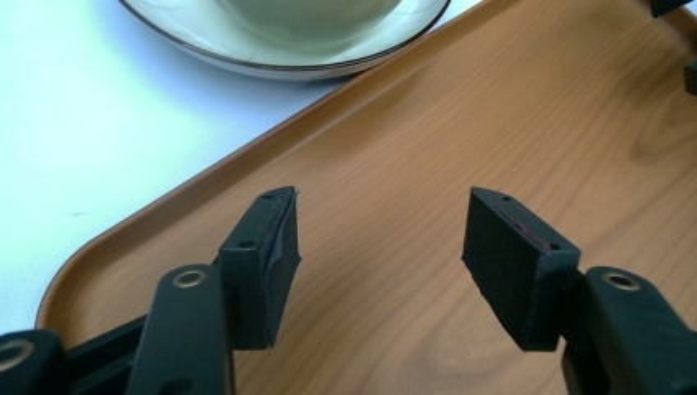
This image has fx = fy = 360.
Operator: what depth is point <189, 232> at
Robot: 0.149 m
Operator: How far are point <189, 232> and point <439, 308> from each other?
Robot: 0.112 m
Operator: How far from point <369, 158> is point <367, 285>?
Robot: 0.060 m
